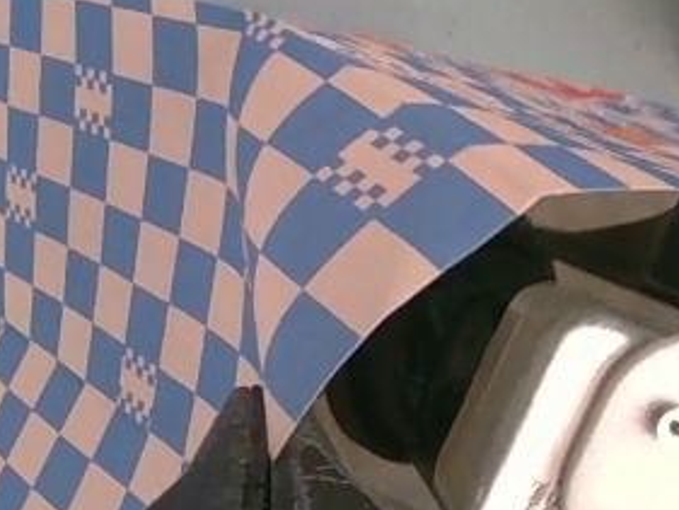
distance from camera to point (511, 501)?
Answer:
Around 15.6 centimeters.
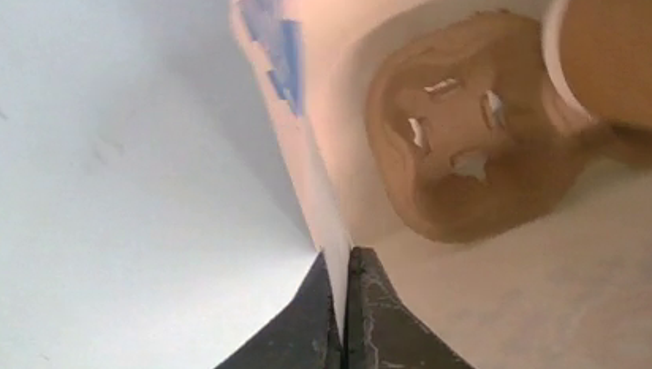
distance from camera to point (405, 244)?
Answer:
Around 38.3 centimeters.
